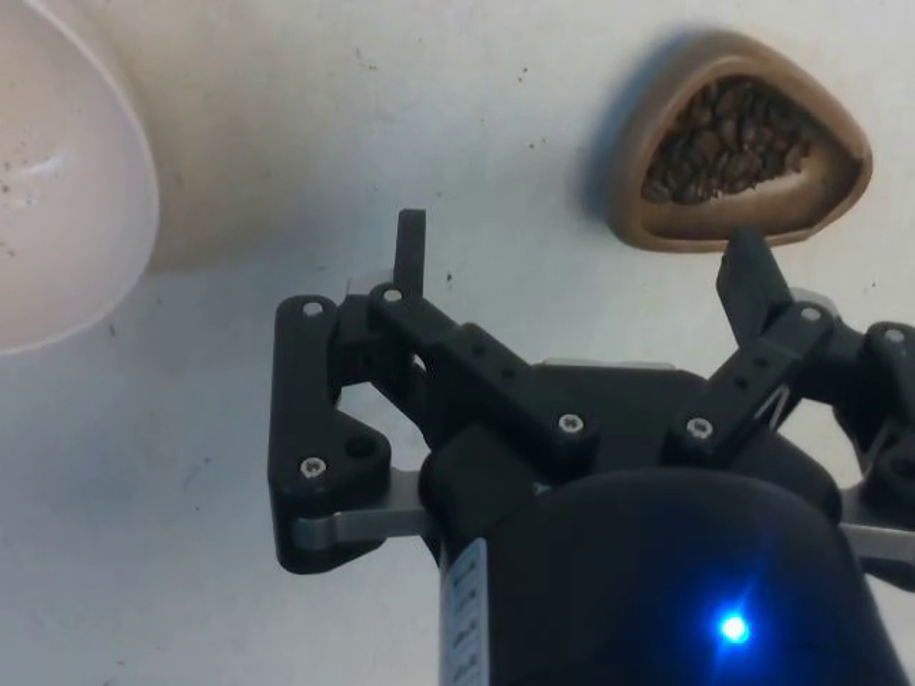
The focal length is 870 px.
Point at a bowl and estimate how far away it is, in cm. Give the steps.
Pixel: (792, 206)
Edges: (619, 141), (867, 141)
Span in the image = 867 - 619 = 248 px
Physical span ≈ 8.4 cm
Distance = focal length * physical span / span in the image = 870 * 8.4 / 248 = 29.5 cm
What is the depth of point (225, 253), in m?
0.312
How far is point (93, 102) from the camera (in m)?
0.265
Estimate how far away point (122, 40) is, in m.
0.262
